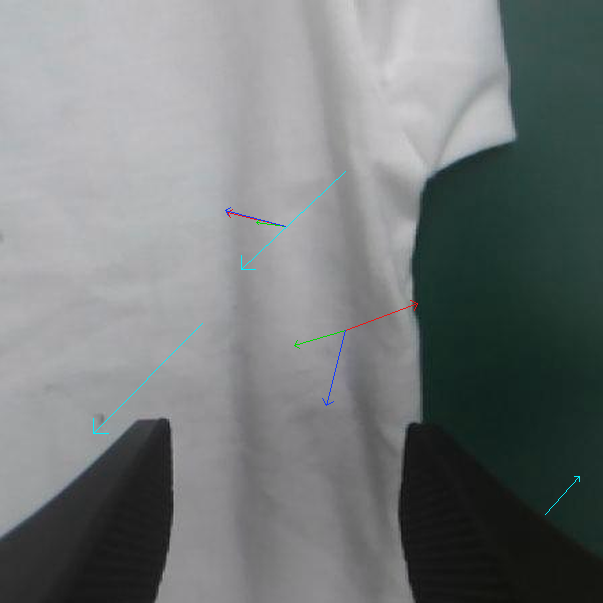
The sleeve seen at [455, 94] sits 3.3 in from the gripper's fingertips.
